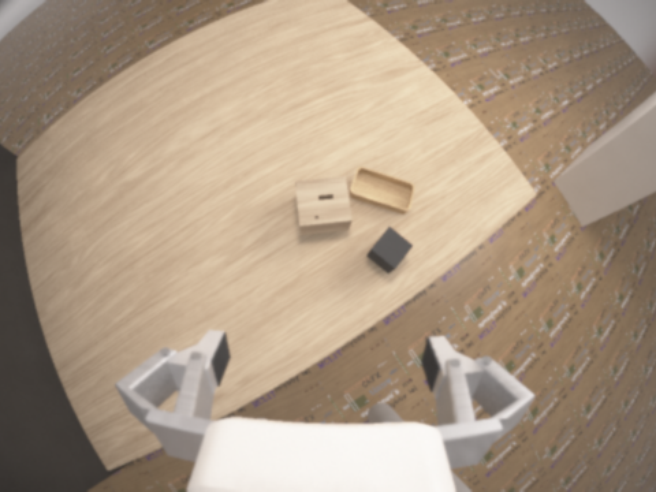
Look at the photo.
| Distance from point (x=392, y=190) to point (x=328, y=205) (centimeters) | 11.9 cm |
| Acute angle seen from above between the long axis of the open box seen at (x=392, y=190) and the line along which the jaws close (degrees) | 16 deg |
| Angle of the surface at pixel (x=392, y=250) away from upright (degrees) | 90 deg |
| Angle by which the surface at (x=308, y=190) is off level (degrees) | 0 deg |
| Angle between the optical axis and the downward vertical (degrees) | 14 deg |
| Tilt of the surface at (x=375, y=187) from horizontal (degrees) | 0 deg |
